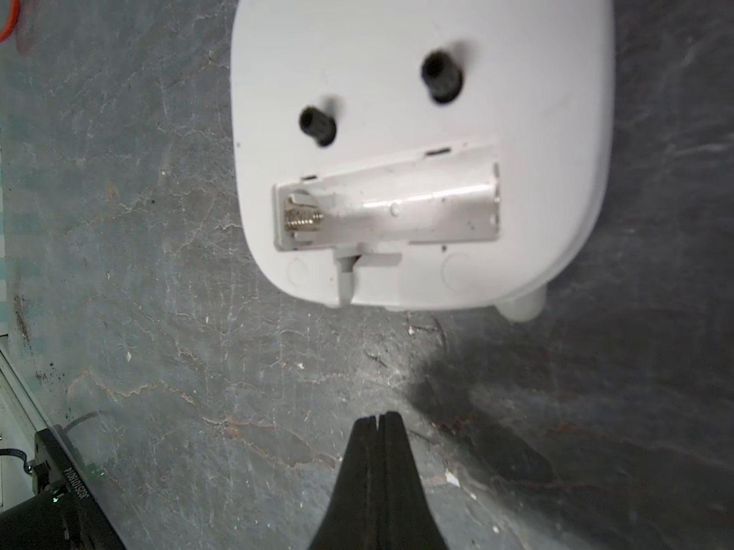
Find the distance between the point at (364,470) and the camera. Around 7.3 cm
What's the camera depth reading for the point at (585,382)? Around 8.2 cm
How far into the scene is the point at (236,452), counting from the camera? Around 17.0 cm
Is the point at (26,239) nearer the camera than the point at (633,242), or is it the reverse? The point at (633,242)
For this photo, is the point at (258,85) or the point at (76,239) closer to the camera? The point at (258,85)
How far from the point at (236,452) is the point at (364,470)? Around 12.8 cm
